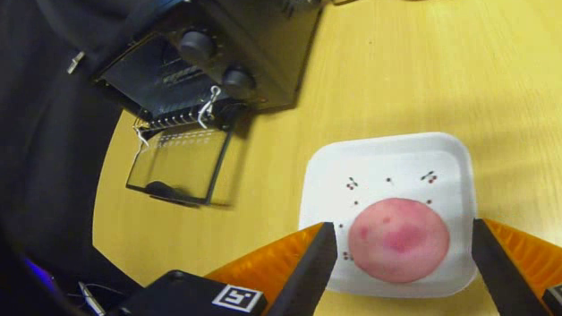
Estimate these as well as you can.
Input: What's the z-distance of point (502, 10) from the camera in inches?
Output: 8.9 inches
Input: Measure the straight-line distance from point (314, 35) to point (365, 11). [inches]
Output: 3.5 inches
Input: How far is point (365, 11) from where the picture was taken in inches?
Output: 14.6 inches
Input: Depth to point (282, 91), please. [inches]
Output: 12.9 inches
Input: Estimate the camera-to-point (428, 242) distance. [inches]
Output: 7.9 inches
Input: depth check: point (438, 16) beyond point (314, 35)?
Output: no
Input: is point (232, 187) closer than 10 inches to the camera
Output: no
